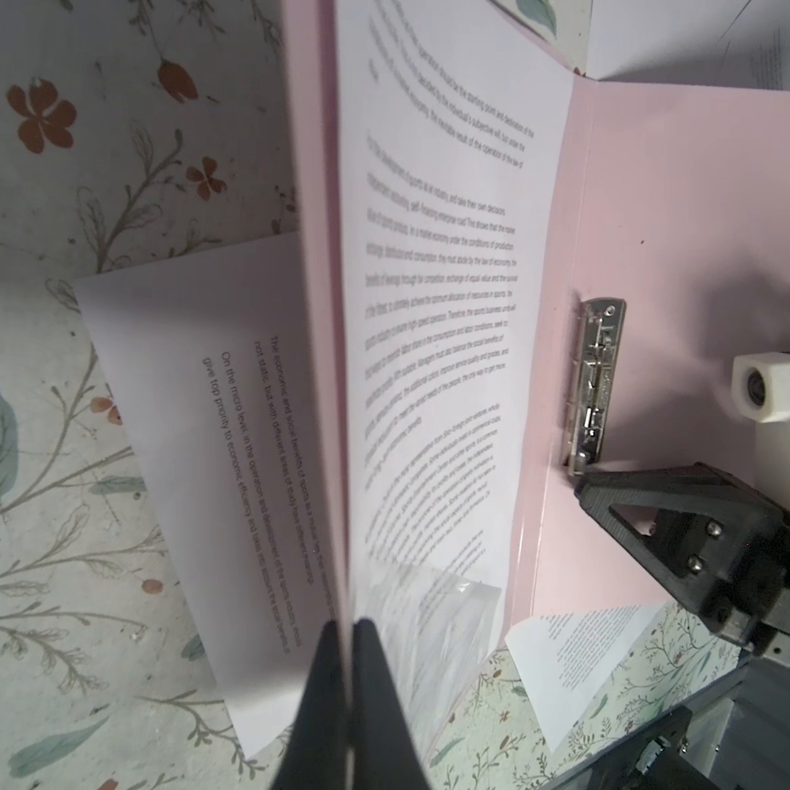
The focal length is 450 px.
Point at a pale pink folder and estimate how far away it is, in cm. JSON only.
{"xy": [735, 209], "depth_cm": 24.2}
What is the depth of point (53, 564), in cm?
15.1
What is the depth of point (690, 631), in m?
0.495
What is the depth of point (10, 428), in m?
0.137
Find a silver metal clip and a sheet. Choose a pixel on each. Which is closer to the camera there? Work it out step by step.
Silver metal clip: pixel (601, 320), depth ≈ 24.9 cm
Sheet: pixel (196, 326), depth ≈ 15.8 cm
Comparison: 15.8 < 24.9
Closer to the camera: sheet
